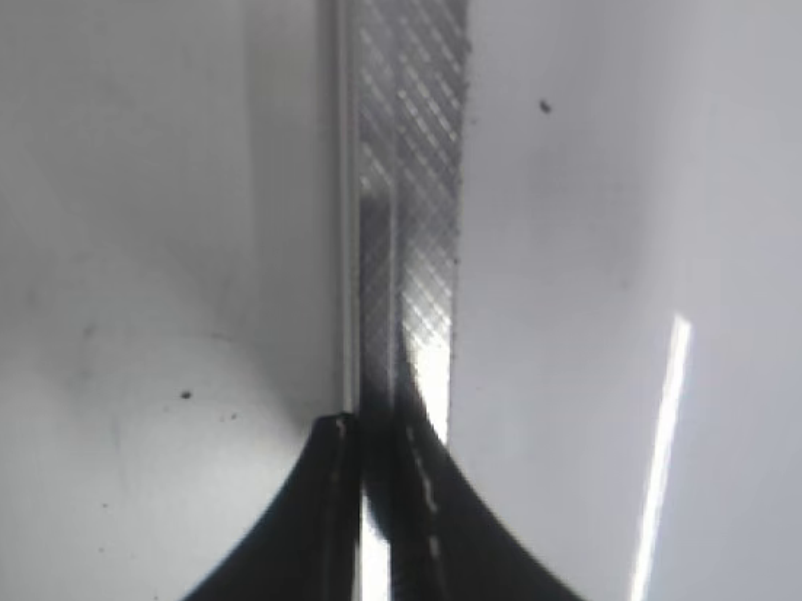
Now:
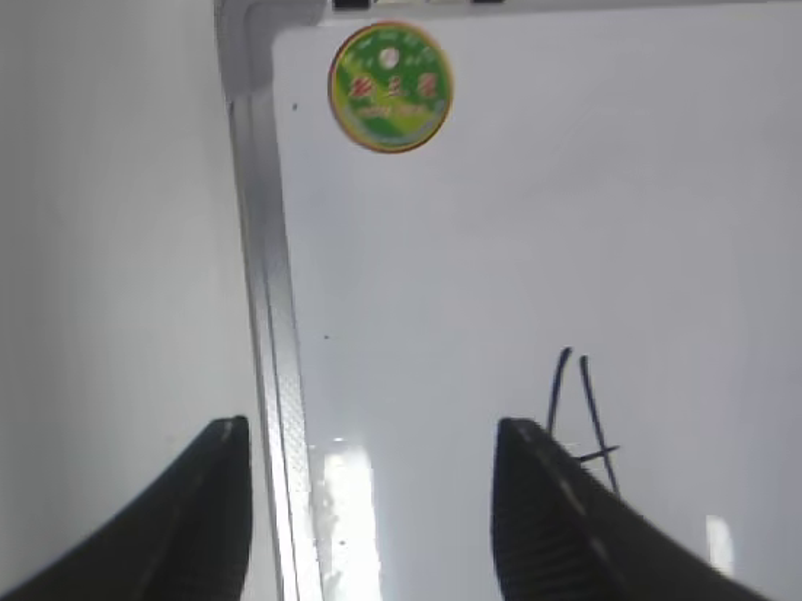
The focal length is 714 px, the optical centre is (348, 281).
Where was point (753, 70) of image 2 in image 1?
out of view
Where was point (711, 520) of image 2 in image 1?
out of view
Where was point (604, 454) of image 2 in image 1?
out of view
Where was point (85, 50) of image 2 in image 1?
out of view
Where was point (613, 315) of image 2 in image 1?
out of view
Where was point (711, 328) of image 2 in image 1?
out of view
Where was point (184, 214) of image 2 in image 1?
out of view
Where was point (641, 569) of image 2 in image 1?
on the gripper
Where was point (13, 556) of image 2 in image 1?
out of view
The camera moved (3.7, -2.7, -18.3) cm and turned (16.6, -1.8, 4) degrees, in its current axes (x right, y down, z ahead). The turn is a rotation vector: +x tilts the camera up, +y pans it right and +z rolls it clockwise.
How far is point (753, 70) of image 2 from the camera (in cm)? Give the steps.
Match in image 1: out of view, so can't triangulate
Depth by eye ≈ 31.3 cm
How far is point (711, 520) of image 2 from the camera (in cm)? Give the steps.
Match in image 1: out of view, so can't triangulate
Depth by eye ≈ 32.1 cm
